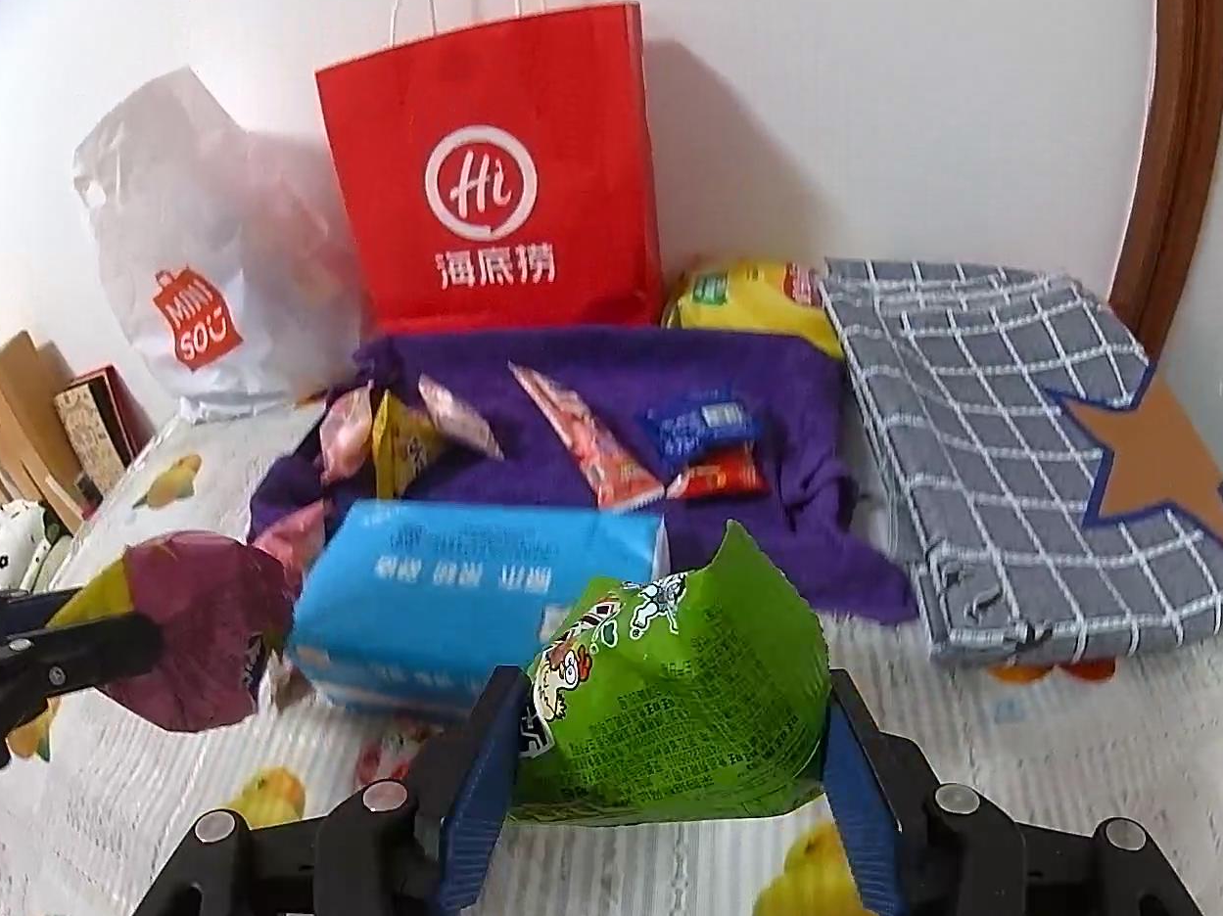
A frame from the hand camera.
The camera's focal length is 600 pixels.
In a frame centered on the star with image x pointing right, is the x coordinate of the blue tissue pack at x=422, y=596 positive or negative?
negative
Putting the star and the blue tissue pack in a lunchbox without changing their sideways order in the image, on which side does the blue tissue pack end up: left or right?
left
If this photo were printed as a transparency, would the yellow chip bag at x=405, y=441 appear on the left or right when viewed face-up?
left
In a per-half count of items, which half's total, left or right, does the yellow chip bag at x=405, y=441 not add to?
right
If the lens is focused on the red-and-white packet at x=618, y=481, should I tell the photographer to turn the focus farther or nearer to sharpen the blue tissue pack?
nearer
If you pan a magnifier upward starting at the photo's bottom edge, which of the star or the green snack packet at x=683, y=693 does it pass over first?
the green snack packet
